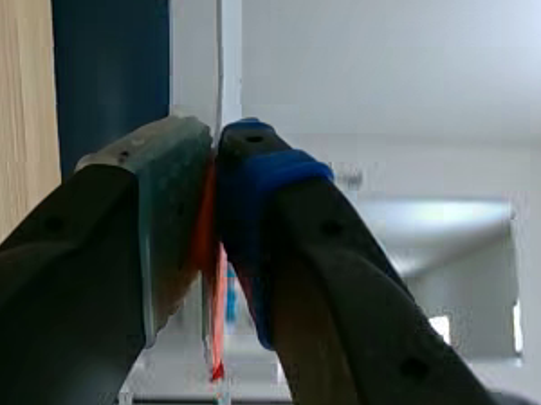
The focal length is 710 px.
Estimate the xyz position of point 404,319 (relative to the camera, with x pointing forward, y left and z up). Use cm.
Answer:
(7.3, -1.4, -1.2)

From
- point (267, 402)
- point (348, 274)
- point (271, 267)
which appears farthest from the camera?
point (267, 402)

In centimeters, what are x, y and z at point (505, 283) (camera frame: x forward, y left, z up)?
(265.6, -87.6, -29.9)

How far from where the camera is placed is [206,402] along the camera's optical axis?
193.7 cm

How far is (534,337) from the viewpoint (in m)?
2.557

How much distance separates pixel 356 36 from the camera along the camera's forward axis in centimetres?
193.1

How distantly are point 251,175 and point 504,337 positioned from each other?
2.705 m

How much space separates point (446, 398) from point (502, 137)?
106.27 inches

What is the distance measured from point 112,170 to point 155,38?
21.13 inches

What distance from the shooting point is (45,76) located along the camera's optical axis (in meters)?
0.515

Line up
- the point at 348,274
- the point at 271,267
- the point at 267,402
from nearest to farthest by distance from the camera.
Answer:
the point at 348,274, the point at 271,267, the point at 267,402

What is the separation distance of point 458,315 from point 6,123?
8.484 feet

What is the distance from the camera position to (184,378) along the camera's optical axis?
2.302m

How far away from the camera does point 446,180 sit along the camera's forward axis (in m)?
2.689

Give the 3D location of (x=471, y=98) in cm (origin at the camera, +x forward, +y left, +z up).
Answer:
(228.4, -65.9, 34.3)

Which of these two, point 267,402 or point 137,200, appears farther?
point 267,402

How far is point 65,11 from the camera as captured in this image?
21.69 inches

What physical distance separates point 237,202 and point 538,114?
246.1 cm

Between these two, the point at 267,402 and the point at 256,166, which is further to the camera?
the point at 267,402

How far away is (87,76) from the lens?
0.580 m

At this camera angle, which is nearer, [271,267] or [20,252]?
[20,252]

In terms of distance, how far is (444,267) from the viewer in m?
2.890

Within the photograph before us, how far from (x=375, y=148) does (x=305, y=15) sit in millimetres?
980
